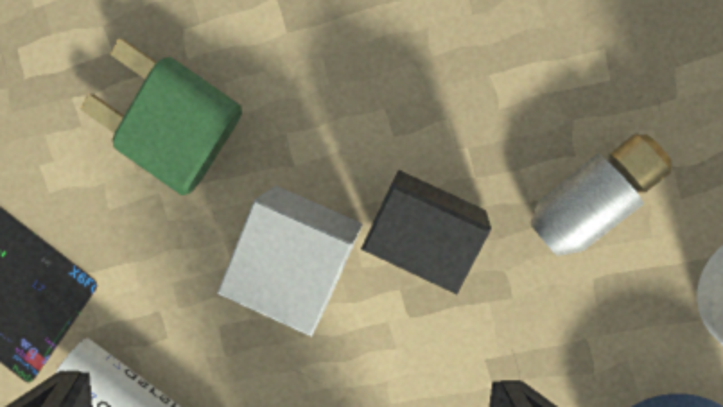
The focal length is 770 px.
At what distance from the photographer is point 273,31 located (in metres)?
0.26

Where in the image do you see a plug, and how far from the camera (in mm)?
[600, 194], 238 mm

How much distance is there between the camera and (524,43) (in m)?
0.25

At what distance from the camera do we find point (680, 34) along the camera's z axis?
0.25m

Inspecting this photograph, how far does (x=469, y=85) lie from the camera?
10.13 inches

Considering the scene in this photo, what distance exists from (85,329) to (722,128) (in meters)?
0.23

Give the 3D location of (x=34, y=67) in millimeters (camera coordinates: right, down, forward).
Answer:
(-117, -49, 271)

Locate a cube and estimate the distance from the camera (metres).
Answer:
(289, 259), 0.238 metres

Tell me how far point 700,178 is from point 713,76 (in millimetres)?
32

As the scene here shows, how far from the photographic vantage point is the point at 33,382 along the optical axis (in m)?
0.29

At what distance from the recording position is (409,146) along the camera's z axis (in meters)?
0.26

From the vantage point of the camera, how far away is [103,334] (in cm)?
28.5

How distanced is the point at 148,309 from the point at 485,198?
0.13m

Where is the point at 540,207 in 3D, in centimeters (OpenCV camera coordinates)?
(5.6, 0.1, 24.7)

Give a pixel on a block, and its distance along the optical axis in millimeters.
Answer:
[427, 232], 230 millimeters

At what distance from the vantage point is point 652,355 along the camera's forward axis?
265mm
